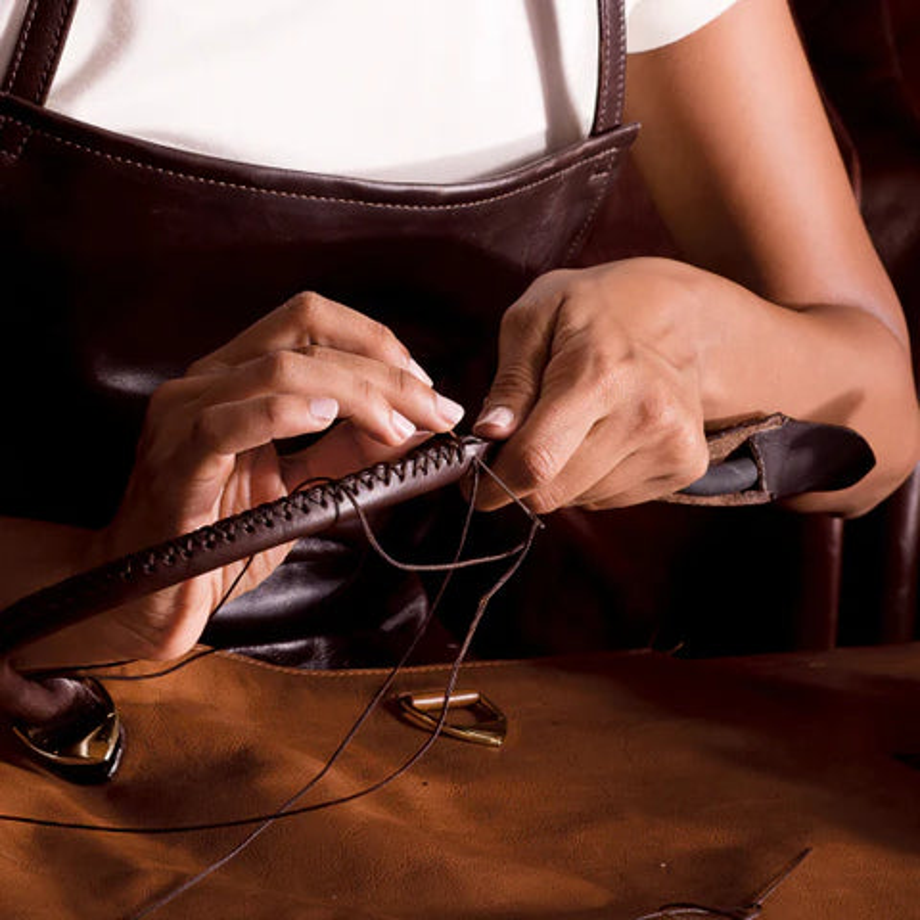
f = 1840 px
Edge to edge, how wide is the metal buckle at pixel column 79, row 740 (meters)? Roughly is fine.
0.03 meters

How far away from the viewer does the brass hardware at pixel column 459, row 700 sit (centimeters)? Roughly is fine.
66 centimeters

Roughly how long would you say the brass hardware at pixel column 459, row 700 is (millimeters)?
40 millimeters

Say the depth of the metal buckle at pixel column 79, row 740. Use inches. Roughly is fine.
23 inches

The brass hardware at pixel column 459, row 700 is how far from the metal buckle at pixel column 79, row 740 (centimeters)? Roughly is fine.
14 centimeters

